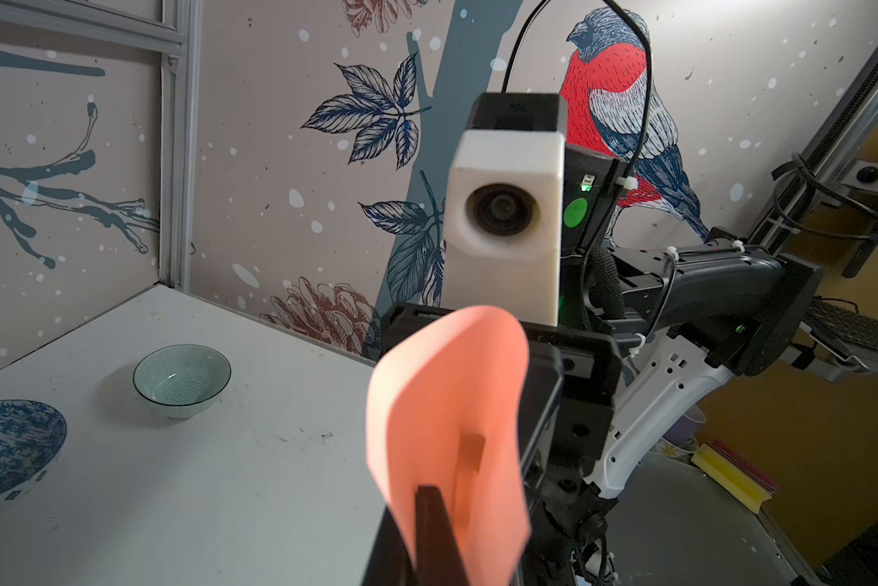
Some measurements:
width (the small green bowl): 10 centimetres.
